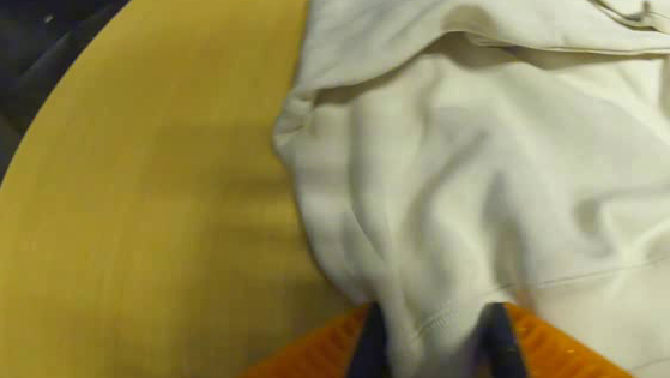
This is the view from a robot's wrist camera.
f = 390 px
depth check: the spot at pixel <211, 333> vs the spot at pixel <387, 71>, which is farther the spot at pixel <387, 71>
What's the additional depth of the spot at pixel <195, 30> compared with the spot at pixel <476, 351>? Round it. 8 inches
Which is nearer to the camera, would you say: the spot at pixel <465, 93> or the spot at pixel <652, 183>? the spot at pixel <652, 183>
